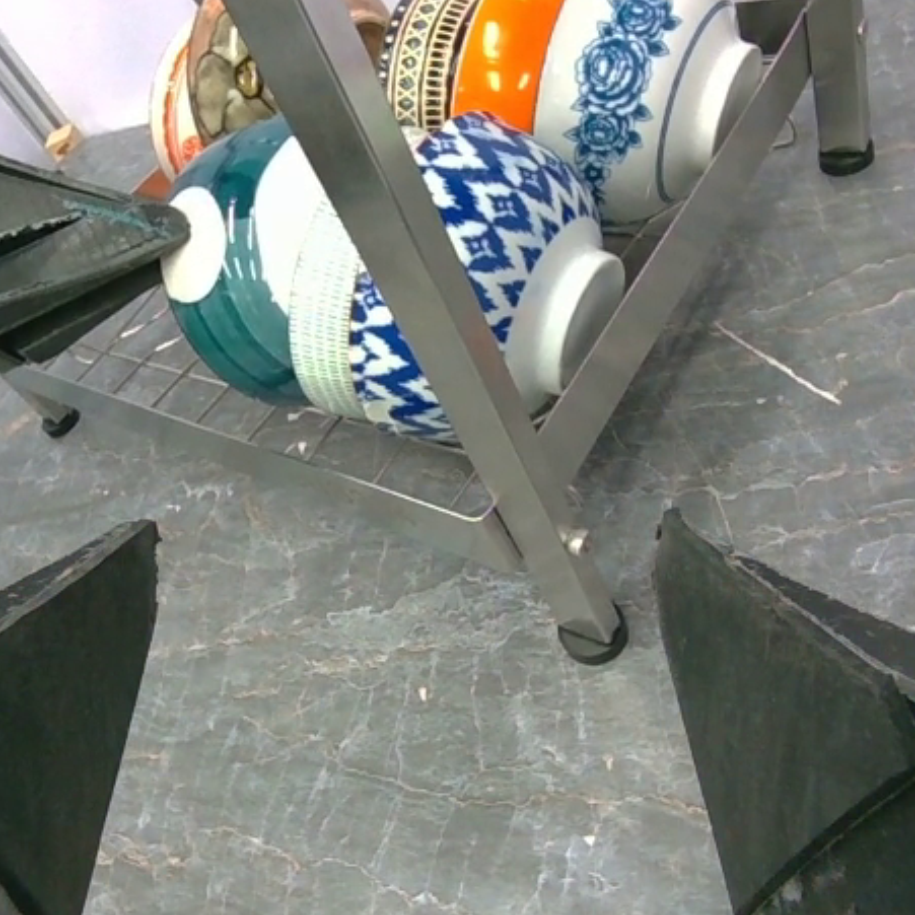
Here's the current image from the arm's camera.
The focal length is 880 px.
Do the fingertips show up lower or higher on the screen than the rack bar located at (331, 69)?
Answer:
Lower.
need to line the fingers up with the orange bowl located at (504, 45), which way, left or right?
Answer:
Right.
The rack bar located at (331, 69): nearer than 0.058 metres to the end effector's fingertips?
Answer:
No.
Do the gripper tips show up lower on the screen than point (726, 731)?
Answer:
No.
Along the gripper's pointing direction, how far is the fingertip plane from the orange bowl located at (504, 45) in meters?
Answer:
Approximately 0.229 metres.
